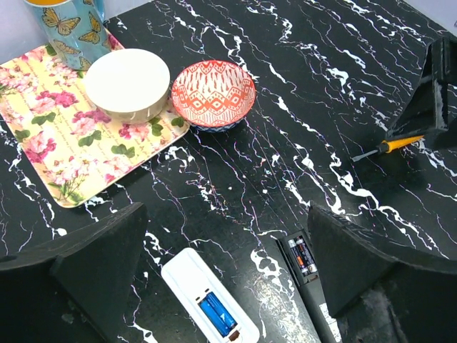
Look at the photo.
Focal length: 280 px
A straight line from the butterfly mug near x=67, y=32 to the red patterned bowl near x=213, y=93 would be 22.5 centimeters long.
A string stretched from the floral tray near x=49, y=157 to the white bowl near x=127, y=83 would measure 15.8 centimeters.
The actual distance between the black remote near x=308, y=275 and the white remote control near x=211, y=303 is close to 12.0 centimeters.
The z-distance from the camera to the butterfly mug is 39.4 centimeters.
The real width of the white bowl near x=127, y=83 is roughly 11.7 centimeters.
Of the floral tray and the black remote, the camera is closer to the black remote.
